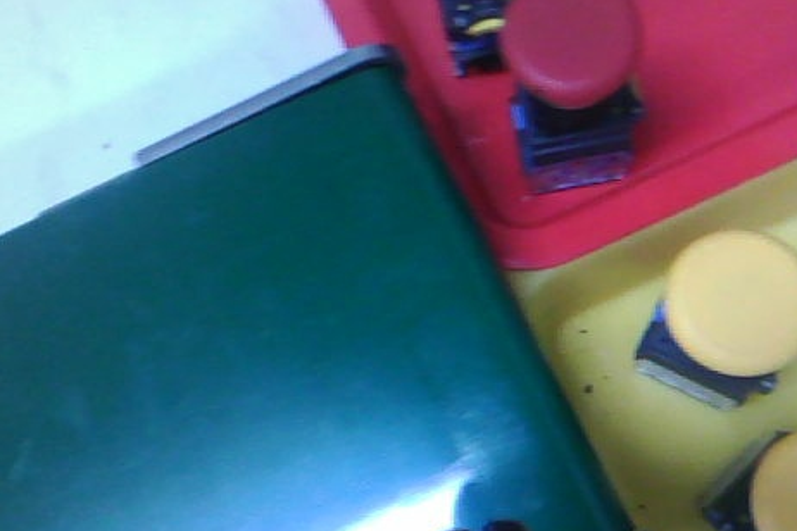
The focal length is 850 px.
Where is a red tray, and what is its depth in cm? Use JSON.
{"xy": [768, 62], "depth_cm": 30.7}
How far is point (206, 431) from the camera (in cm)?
22.7
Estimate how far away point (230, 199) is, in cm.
23.7
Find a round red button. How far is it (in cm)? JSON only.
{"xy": [570, 38], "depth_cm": 23.0}
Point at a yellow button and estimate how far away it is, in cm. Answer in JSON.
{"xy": [737, 297], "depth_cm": 21.8}
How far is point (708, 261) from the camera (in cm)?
22.0
